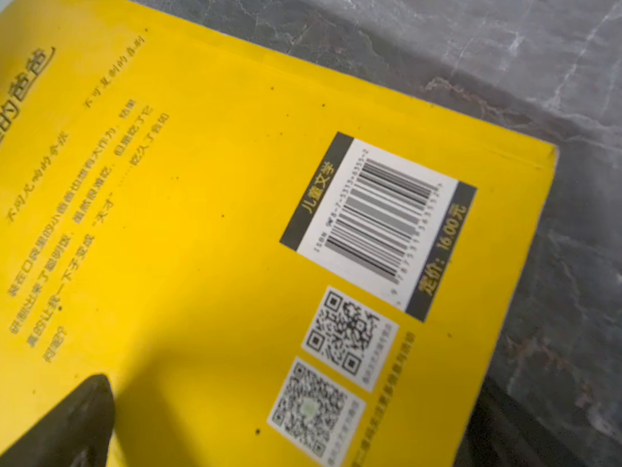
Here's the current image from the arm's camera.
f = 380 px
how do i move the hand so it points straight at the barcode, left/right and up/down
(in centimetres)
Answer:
Correction is 2.2 centimetres right and 3.7 centimetres up.
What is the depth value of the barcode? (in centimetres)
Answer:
It's 9.7 centimetres away.
